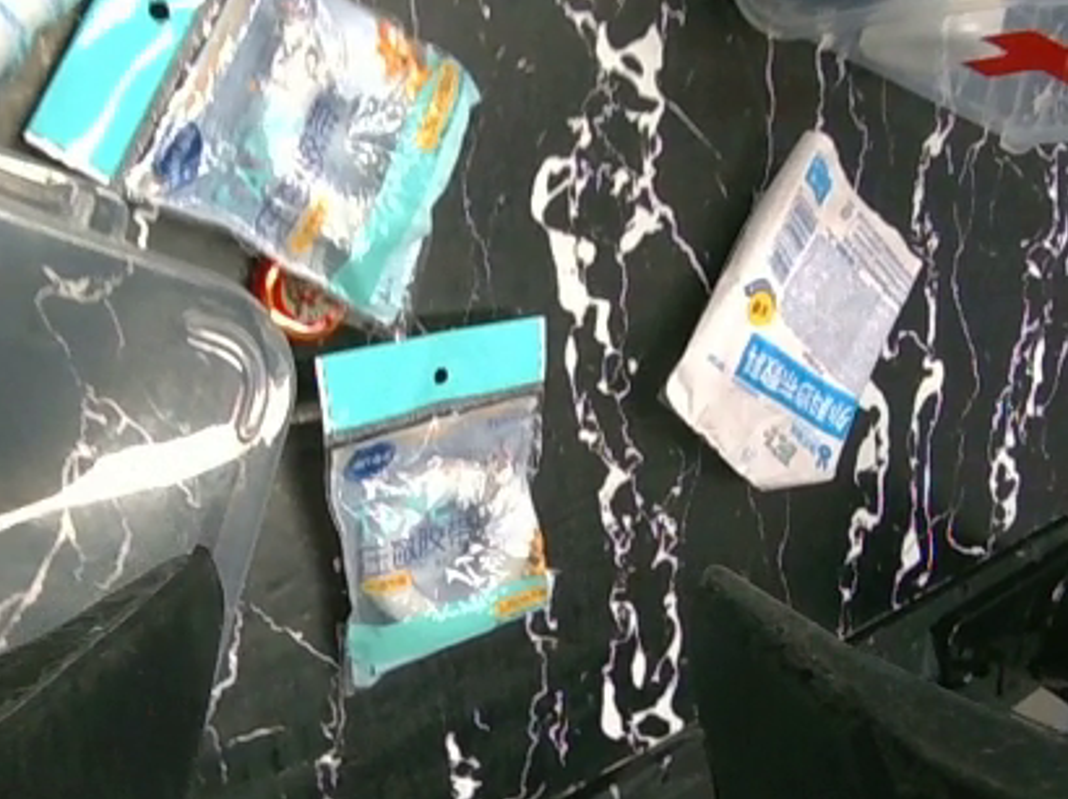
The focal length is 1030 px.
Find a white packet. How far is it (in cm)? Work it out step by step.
Pixel: (811, 290)
Edges: (732, 465), (863, 202)
Size in pixels = √((863 − 732)² + (465 − 202)²) = 294 px
True size ≈ 10.8 cm
Depth = focal length × true size / size in pixels = 1030 × 10.8 / 294 = 37.8 cm
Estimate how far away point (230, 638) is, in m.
0.276
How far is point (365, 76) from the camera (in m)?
0.251
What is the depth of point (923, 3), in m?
0.307
